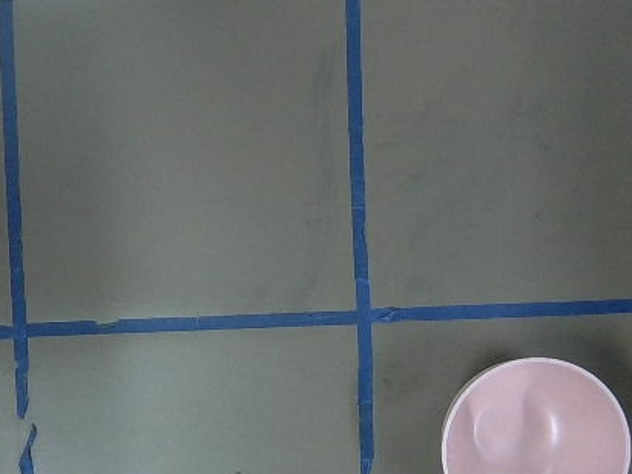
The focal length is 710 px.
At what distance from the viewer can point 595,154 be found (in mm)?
511

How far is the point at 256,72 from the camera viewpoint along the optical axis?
502 mm

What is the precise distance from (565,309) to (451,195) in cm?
11.4

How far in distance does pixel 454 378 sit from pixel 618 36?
0.862 feet

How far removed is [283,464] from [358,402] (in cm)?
6.9

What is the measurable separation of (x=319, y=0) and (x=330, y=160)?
0.11 meters

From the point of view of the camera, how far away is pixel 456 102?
50.8 cm

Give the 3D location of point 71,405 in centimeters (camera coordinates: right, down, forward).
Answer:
(-17.4, 12.0, 49.2)

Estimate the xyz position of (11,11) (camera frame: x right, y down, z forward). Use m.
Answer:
(-0.212, -0.157, 0.495)

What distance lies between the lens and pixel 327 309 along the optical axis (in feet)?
1.65

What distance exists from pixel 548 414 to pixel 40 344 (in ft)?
1.19

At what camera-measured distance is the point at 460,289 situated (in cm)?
50.7

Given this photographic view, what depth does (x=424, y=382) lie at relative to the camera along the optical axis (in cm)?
50.5

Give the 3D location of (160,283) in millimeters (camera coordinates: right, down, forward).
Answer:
(-110, 32, 497)

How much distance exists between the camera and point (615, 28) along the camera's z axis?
0.51 m

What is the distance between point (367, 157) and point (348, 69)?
62 mm

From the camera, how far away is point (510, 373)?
0.50 m

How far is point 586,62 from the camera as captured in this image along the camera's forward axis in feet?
1.68
